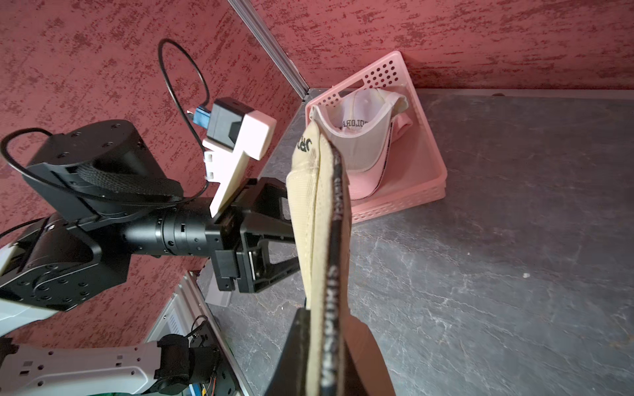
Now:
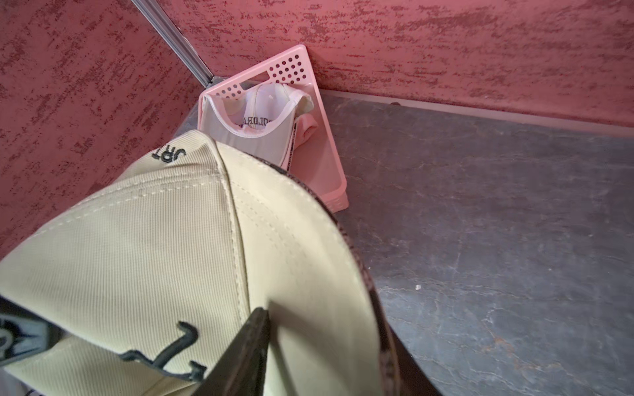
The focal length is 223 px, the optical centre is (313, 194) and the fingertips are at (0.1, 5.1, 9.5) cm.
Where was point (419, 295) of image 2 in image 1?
[527, 283]
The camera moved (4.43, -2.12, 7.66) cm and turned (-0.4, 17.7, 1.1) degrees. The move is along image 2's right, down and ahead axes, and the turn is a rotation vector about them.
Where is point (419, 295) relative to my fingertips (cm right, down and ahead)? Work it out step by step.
Same point in image 1: (527, 283)
Lens distortion: small
Without the rotation = (527, 283) rotated by (0.4, -17.7, -1.1) degrees = (423, 261)
Shift in y = 261 - 295 = -34 px
Pixels from centre = 261 - 194 = 67 px
Depth = (focal length × move down - pixels from centre × move ahead) / shift = (223 × (-2.12) - 67 × 7.66) / (-34) = (-472.76 - 513.22) / (-34) = -985.98 / (-34) = 29.0 cm
Right of the camera ≈ 13.9 cm
Down from the camera ≈ 12.4 cm
From the fingertips = (right, down, depth) - fingertips = (13.9, 12.4, 29.0) - (0.1, 5.1, 9.5) = (13.8, 7.3, 19.5) cm
Between the fingers? no
